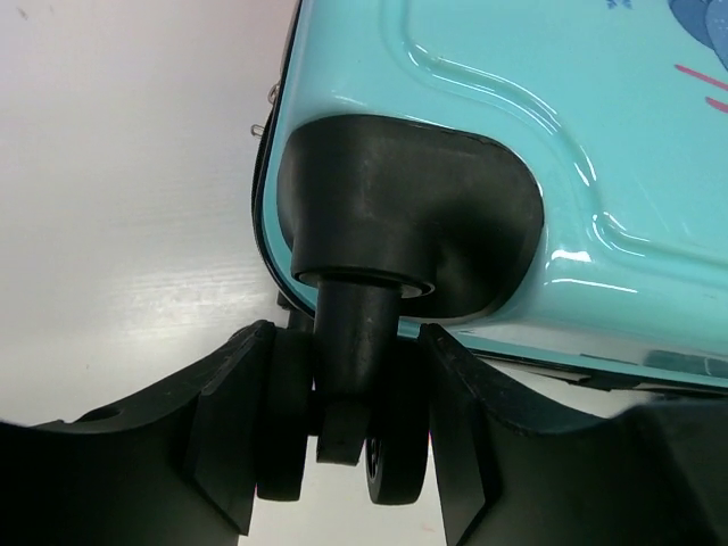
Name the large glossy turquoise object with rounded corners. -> a hard-shell suitcase
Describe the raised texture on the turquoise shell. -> curved molded ridges
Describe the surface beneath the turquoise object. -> It is a plain, pale whitish surface with a slight sheen.
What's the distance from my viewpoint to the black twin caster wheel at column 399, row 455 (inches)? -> 4.8 inches
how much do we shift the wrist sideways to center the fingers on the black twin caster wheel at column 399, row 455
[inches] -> 0.6 inches to the right
